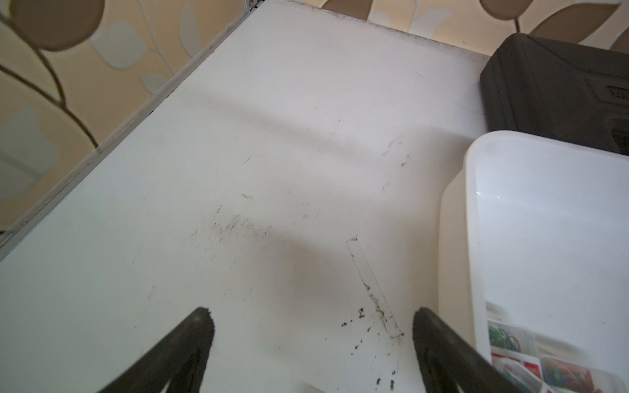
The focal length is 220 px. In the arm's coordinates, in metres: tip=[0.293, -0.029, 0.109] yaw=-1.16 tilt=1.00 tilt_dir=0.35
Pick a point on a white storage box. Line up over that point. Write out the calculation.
White storage box: pixel (534, 225)
Spot straight below the gripper: (302, 326)
Offset right in the image ≈ 0.235 m
Offset up in the image ≈ 0.084 m
Image right, in the arm's axes = (cos(yaw), sin(yaw)) = (cos(-1.16), sin(-1.16)) = (0.399, -0.917)
Image up, in the arm's axes = (-sin(yaw), cos(yaw)) = (0.917, 0.399)
Move = offset right * image right + offset up * image up = 0.235 * (0.399, -0.917) + 0.084 * (0.917, 0.399) = (0.171, -0.182) m
Target = tip + move = (0.293, -0.029) + (0.171, -0.182) = (0.464, -0.211) m
Length of the move = sqrt(0.171^2 + (-0.182)^2) = 0.250 m
Already lined up (within 0.02 m)? 0.250 >= 0.02, so no
